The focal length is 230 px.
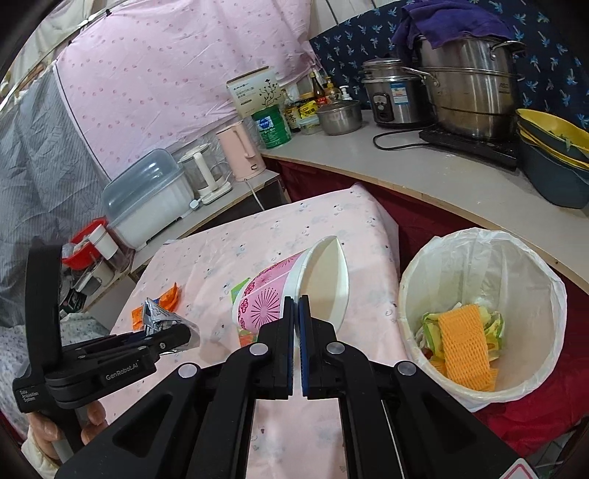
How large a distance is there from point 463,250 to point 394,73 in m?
0.607

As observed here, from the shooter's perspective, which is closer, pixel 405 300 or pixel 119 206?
pixel 405 300

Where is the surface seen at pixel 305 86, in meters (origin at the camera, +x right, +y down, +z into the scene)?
(0.056, -0.950, 1.106)

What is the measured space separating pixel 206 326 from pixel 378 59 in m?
0.881

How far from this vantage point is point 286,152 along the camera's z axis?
0.813 meters

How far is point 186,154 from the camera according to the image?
80.8cm

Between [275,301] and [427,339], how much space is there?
0.300m

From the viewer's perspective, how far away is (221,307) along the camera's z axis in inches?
14.59

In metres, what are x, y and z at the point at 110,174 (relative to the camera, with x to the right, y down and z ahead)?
(-0.861, -0.338, 0.757)

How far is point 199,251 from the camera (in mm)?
549

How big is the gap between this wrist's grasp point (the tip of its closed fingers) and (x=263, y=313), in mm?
31

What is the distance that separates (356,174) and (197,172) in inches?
25.82

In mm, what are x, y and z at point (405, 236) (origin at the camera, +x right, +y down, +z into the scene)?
(325, -33, 628)

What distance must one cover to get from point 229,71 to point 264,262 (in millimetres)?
990

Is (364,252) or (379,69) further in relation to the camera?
(379,69)

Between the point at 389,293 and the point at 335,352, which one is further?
the point at 389,293

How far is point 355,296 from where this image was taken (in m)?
0.293

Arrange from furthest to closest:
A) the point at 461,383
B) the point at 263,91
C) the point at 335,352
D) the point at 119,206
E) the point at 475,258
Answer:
the point at 263,91, the point at 119,206, the point at 475,258, the point at 461,383, the point at 335,352

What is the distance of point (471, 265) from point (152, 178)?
1.024 meters

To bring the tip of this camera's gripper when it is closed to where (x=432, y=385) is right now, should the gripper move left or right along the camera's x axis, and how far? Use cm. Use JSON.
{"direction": "right", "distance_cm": 4.4}

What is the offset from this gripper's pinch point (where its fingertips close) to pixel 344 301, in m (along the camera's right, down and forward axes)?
(0.037, 0.006, 0.047)

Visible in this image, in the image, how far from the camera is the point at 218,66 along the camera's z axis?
777 millimetres

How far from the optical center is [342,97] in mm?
970

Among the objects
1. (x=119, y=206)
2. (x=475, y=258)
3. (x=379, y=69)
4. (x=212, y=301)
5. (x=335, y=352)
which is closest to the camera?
(x=335, y=352)

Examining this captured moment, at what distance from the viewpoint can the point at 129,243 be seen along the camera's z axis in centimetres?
76.0

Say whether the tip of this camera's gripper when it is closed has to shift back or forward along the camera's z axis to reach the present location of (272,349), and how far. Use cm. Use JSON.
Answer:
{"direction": "back", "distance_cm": 4.6}

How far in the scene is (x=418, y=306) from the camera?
1.023ft
